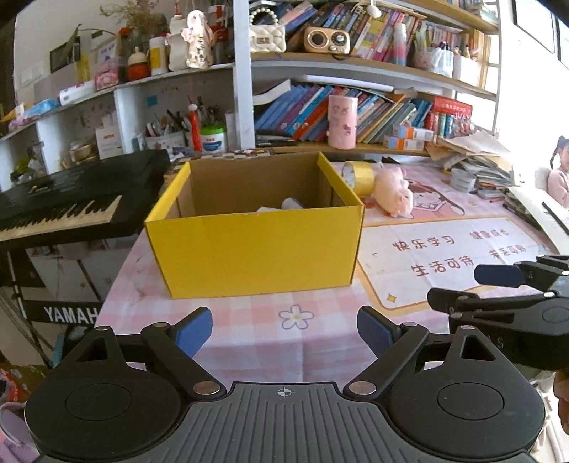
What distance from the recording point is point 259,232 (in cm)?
27.2

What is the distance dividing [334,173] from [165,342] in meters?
0.327

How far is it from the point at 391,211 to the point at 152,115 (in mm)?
916

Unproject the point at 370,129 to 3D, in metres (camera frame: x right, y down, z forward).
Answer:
(0.278, -0.383, 0.788)

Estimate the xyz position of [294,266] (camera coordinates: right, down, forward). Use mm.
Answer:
(10, 25, 305)

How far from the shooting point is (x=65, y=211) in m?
0.517

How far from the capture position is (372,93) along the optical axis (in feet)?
2.373

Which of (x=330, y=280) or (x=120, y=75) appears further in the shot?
(x=120, y=75)

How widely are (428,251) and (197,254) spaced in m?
0.352

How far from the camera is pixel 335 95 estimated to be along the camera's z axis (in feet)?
2.373

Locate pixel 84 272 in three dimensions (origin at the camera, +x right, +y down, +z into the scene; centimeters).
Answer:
(-89.3, 12.0, 92.7)

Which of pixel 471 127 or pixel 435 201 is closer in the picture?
pixel 435 201

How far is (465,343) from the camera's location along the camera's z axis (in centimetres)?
7.4

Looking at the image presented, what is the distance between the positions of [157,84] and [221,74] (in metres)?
0.258

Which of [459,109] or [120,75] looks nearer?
[120,75]

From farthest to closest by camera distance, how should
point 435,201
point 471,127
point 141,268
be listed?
1. point 471,127
2. point 435,201
3. point 141,268

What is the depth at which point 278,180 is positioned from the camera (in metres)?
0.454

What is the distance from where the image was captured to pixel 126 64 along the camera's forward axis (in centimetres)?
57.5

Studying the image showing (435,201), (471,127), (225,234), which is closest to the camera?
(225,234)

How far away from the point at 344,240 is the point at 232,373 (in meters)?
0.198

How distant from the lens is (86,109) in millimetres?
771

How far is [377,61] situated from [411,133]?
0.882 ft

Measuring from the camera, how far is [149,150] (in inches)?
27.21
